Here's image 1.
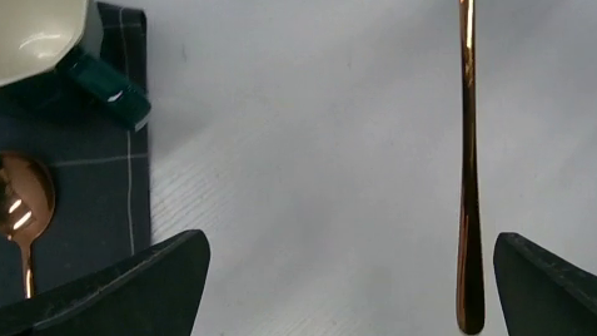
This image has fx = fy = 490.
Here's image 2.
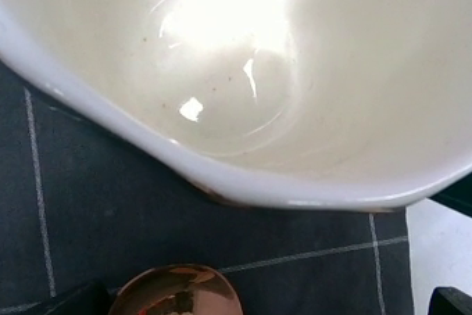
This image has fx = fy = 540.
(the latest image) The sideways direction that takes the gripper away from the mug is left.
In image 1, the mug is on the left.
